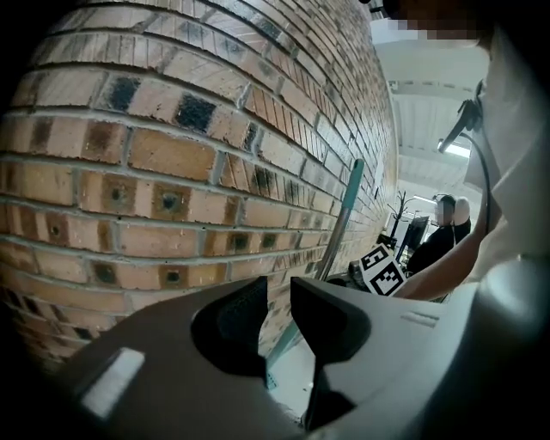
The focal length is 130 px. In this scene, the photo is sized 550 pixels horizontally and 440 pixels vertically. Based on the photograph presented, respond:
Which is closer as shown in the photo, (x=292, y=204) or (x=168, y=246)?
(x=168, y=246)

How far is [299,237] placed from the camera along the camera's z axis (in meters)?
0.353

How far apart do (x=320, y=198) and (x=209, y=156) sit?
300 millimetres

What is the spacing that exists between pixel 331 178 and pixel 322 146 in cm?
10.6

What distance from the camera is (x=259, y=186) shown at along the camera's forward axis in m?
0.223

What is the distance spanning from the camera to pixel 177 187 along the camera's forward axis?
0.471 feet

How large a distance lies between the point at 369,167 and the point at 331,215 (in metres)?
0.454

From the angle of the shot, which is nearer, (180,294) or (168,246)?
(168,246)

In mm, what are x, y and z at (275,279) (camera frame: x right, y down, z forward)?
(-4, 180, 345)

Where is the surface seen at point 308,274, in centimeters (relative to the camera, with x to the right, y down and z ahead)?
(12.8, 23.2, 48.2)

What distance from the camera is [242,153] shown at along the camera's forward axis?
0.610 ft

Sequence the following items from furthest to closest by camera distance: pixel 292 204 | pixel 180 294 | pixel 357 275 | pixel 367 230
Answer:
1. pixel 367 230
2. pixel 292 204
3. pixel 357 275
4. pixel 180 294

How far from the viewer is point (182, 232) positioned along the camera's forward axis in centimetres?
16.3

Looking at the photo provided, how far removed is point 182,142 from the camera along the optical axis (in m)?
0.129

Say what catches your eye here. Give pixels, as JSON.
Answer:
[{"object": "wall", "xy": [155, 155]}]

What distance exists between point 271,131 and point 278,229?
7.82 inches

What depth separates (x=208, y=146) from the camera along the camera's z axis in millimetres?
152

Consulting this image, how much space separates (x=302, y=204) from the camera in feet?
1.031
